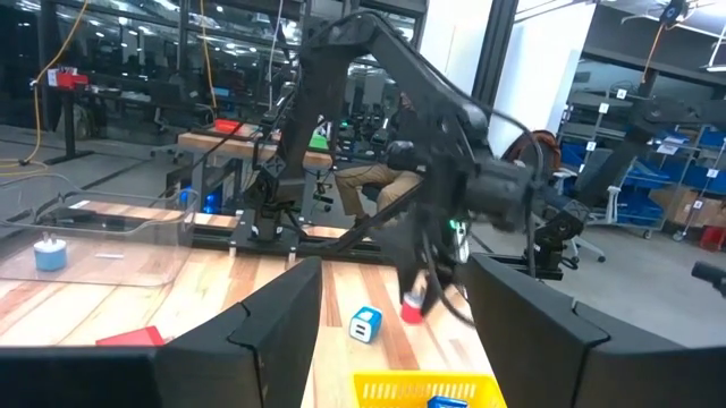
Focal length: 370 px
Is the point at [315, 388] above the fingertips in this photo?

No.

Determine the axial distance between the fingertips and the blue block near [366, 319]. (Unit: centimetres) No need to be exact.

Something like 31 centimetres.

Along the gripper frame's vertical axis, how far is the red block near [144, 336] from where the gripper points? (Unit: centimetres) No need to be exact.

You'd move 21 centimetres down.

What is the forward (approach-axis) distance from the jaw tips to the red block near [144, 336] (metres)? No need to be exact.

Looks like 0.22 metres.

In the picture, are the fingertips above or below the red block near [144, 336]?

In the picture, the fingertips are above the red block near [144, 336].

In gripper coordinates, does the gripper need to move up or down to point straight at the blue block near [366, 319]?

It's down.

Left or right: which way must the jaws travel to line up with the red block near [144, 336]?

Left.

